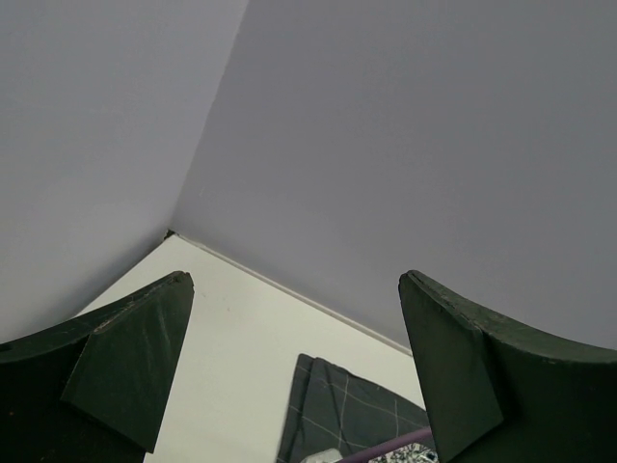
Let me know the depth of the spot at pixel [439, 186].
A) 264.1cm B) 70.9cm C) 136.9cm
Answer:
B
Is the distance from the camera to the spot at pixel [181, 44] smaller than the distance from the camera to the spot at pixel [423, 258]?
A) Yes B) No
Answer:
A
What's the length of the vector from the spot at pixel [312, 236] to the spot at pixel [439, 186]?
A) 26.8cm B) 48.5cm
Answer:
A
What depth would a depth sensor at the camera report for the spot at pixel [392, 221]?
A) 142.0cm B) 75.1cm
Answer:
B
